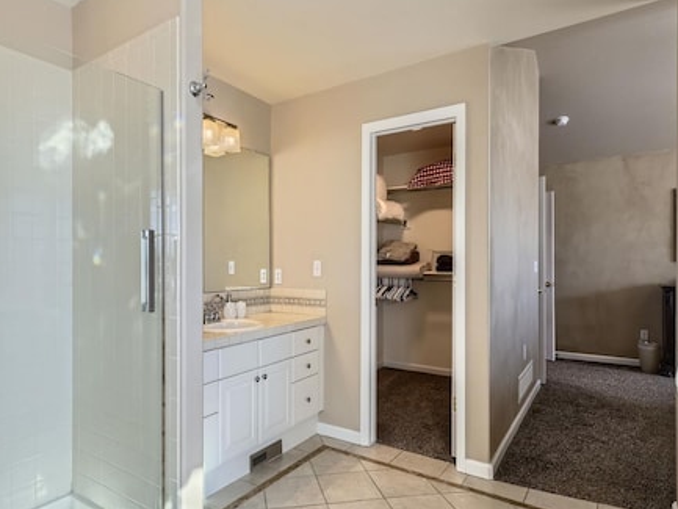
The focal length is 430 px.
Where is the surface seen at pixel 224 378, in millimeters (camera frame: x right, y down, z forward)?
(-607, 647, 2196)

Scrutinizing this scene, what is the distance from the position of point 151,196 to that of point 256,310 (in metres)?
1.55

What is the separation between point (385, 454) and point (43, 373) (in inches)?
80.2

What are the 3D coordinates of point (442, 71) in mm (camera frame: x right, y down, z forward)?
(602, -1101, 2708)

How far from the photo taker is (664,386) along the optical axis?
4430 millimetres

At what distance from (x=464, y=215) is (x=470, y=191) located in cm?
14

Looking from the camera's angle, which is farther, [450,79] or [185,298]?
[450,79]

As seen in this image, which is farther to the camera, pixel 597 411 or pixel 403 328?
pixel 403 328

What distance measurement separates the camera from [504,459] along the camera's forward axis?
277 centimetres

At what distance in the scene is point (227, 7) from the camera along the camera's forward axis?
82.5 inches

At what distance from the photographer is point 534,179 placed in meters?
3.62

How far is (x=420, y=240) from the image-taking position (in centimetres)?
484

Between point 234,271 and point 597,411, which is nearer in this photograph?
point 234,271

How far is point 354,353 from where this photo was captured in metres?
2.97

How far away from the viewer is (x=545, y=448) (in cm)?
295

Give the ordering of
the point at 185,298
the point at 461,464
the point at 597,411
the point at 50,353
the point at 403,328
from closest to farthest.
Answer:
the point at 185,298 < the point at 50,353 < the point at 461,464 < the point at 597,411 < the point at 403,328

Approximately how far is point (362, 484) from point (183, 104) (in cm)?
214

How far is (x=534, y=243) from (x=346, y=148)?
185 cm

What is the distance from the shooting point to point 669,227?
520 cm

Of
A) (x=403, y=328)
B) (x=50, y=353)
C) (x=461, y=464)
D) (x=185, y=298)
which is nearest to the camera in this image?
(x=185, y=298)

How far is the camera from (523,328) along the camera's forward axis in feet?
11.5

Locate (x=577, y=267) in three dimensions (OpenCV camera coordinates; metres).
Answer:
(2.80, 0.16, 5.52)

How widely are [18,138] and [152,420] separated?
143 centimetres
